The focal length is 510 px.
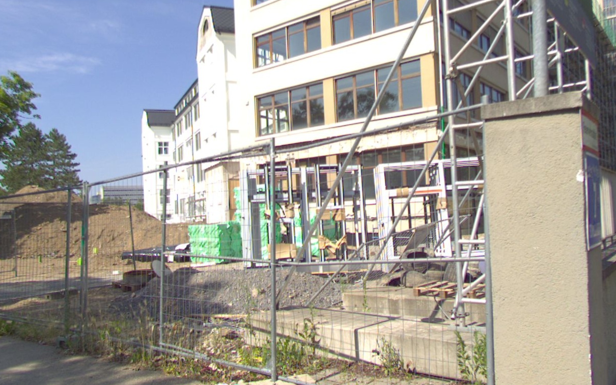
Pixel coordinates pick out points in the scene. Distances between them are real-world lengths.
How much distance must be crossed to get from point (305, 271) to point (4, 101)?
66.6 ft

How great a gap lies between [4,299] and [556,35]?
1211 cm

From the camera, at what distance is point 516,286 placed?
6.96 metres

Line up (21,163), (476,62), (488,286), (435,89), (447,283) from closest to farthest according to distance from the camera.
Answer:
(476,62) → (447,283) → (488,286) → (435,89) → (21,163)

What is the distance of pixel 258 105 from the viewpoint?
3182 centimetres

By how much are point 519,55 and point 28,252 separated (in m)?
22.2

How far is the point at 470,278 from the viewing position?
7.30 m

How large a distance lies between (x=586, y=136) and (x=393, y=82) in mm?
2489

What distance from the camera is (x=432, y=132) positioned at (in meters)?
24.5

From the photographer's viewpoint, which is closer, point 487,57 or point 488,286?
point 487,57

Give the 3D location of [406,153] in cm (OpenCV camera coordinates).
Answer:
(492, -191, 2562)

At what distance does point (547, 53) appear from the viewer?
2918mm

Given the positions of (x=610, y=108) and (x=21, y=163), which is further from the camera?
(x=21, y=163)

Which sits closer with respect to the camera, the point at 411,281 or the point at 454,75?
the point at 454,75

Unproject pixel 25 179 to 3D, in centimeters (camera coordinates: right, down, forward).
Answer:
(-4429, -194, 7785)

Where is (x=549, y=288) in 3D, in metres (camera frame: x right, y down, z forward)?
(3.24, 1.26, 6.97)

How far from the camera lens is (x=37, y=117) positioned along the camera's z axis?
24.8 m

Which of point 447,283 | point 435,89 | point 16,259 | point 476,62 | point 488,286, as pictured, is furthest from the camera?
point 435,89

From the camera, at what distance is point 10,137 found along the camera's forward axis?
22.3 metres

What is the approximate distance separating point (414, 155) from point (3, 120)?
2057 cm

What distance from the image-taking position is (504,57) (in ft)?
14.2

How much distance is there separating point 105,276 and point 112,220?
362 inches

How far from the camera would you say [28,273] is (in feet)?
51.4
